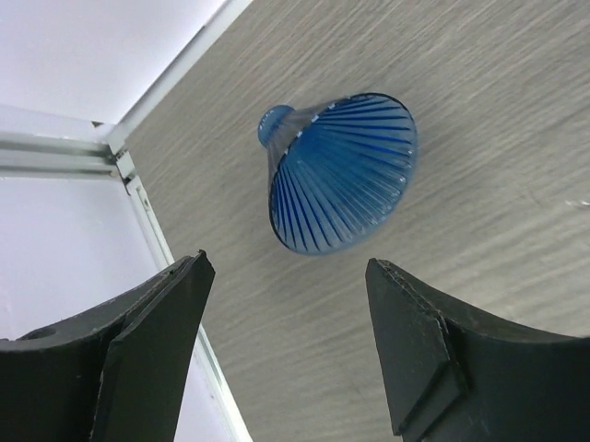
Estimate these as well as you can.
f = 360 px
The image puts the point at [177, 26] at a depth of 12in.
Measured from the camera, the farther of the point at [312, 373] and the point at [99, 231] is the point at [99, 231].
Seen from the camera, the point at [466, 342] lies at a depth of 3in.
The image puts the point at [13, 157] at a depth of 12in.
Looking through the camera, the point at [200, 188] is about 12in away.
